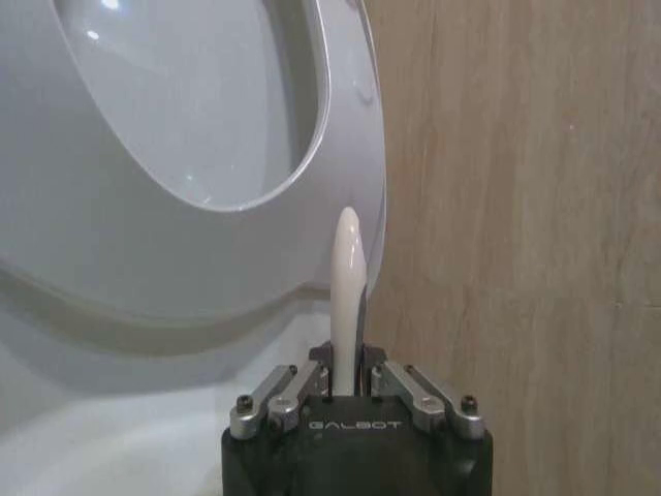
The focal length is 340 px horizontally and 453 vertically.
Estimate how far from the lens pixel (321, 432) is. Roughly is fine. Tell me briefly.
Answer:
Somewhere near 12 cm.
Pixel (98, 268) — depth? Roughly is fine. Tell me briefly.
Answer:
19 cm or so.
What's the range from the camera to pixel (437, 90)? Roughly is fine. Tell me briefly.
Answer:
About 68 cm.
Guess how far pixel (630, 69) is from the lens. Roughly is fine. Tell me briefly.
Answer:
The camera is 48 cm from pixel (630, 69).
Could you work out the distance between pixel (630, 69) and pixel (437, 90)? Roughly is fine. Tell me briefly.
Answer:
Estimated: 30 cm.
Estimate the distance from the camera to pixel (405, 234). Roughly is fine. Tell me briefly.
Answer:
It's 71 cm away.
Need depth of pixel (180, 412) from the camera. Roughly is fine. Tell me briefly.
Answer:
The depth is 25 cm.
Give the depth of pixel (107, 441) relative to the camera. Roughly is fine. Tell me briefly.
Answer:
21 cm, roughly.
